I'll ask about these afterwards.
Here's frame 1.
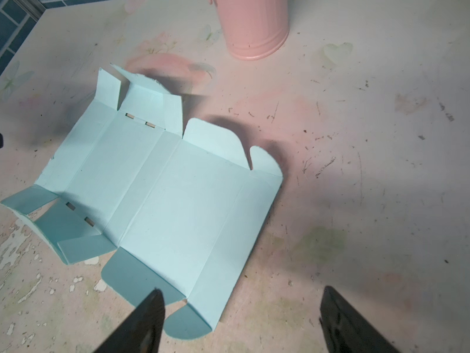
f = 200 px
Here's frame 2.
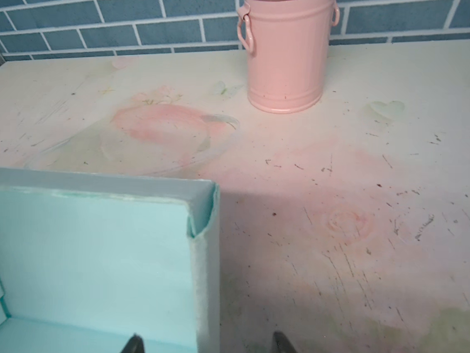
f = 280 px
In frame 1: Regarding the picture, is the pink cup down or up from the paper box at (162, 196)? up
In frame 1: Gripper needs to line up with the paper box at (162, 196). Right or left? left
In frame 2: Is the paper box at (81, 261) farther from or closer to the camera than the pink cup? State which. closer
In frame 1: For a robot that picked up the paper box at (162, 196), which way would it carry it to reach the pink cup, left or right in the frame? right
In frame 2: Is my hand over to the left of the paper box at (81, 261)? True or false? false
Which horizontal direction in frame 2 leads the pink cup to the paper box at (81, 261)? left
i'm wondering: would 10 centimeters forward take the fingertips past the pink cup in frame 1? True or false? false
